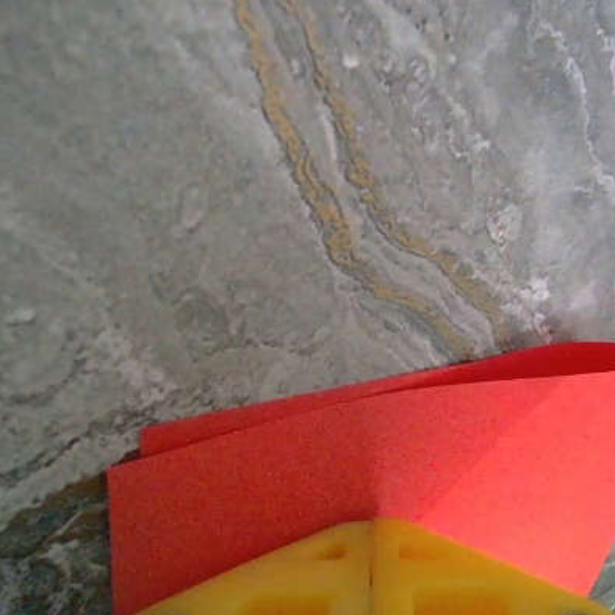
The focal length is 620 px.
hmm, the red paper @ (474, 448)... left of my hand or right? Right.
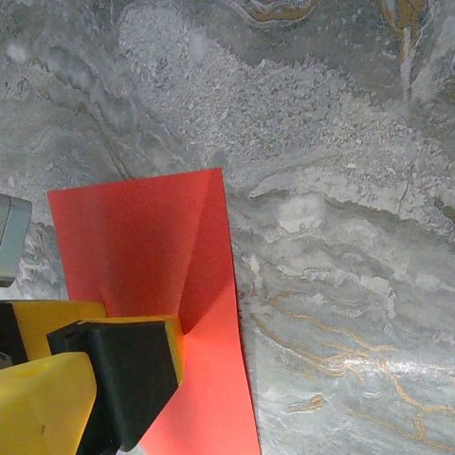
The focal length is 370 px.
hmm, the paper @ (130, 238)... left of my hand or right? Left.
